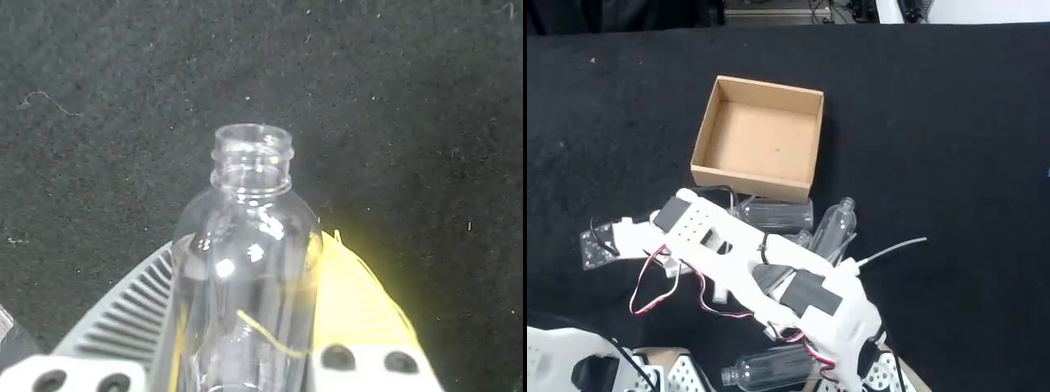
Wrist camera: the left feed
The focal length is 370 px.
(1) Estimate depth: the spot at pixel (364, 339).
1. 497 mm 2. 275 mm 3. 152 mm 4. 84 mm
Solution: 4
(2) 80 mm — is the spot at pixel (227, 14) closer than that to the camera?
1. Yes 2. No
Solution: 2
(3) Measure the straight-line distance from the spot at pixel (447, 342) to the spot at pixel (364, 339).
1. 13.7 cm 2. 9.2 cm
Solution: 2
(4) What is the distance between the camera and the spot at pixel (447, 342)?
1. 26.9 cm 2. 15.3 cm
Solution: 2
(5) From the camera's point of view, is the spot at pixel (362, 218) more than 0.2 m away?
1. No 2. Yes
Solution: 1
